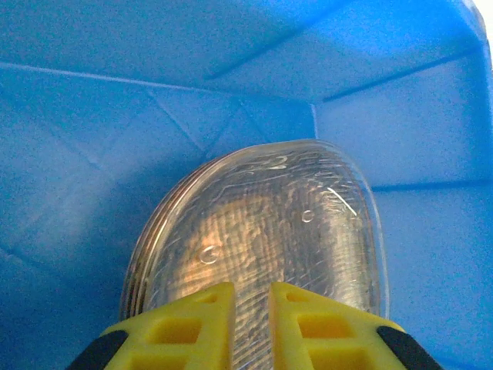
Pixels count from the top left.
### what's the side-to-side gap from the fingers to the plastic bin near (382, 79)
2.7 inches right

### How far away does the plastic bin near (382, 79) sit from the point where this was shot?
6.2 inches

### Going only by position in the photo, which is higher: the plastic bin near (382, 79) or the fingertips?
the plastic bin near (382, 79)

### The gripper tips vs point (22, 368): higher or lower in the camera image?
higher

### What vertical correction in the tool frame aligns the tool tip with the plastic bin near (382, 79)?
2.1 inches up

